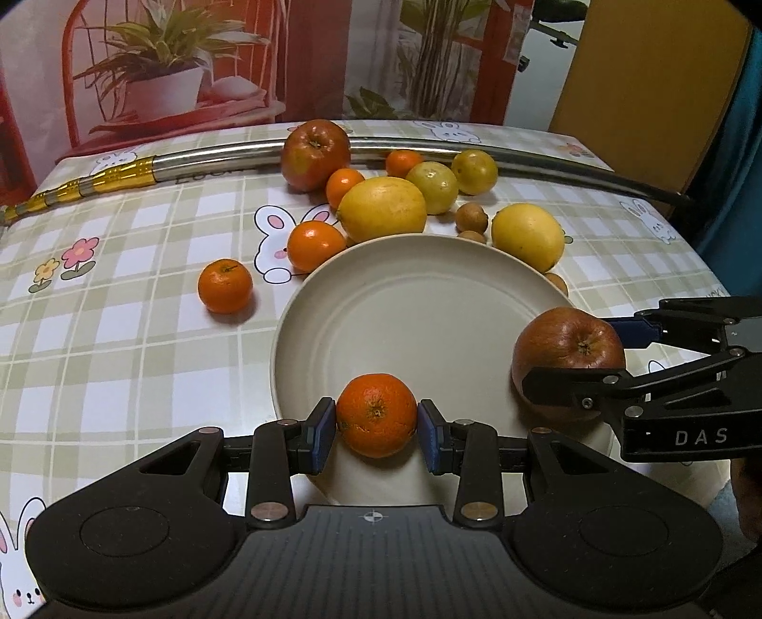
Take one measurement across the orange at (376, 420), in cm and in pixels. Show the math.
True size ≈ 3.6 cm
Edge pixels: (376, 374), (376, 457)
Apparent size = 457 - 374 = 83 px
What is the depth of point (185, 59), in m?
0.409
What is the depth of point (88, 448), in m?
0.143
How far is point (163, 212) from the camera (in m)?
0.271
